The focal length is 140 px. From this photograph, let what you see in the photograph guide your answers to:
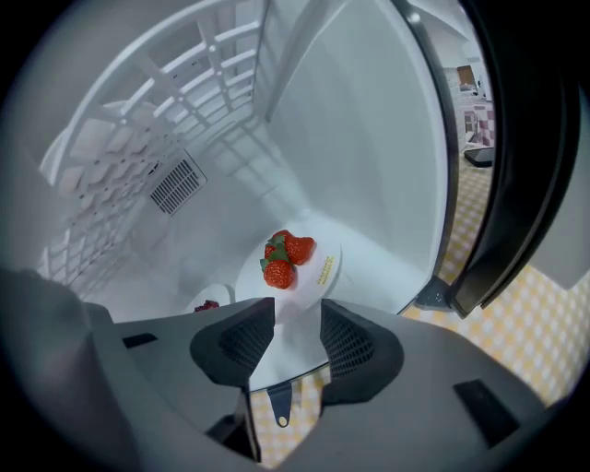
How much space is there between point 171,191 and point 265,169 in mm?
141

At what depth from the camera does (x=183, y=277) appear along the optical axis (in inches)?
8.18

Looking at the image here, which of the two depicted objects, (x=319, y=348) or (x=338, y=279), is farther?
(x=338, y=279)

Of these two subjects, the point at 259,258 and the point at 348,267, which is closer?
the point at 348,267

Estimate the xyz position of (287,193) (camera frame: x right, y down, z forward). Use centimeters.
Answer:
(-1.5, -6.1, 19.8)

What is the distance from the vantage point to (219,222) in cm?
19.4

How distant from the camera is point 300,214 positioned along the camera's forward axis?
21.4 centimetres

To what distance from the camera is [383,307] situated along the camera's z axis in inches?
3.35

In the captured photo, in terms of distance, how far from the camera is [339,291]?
11.2cm

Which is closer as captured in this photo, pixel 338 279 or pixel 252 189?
pixel 338 279

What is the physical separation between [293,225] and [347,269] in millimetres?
116

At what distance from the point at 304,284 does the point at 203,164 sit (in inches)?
7.82

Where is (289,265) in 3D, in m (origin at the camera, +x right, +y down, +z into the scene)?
(-0.009, 0.033, 0.148)

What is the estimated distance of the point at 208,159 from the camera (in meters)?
0.155

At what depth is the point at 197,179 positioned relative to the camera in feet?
0.528

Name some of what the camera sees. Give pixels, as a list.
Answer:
- fridge door [516, 166]

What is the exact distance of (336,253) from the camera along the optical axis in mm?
138

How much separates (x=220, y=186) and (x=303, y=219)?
129mm
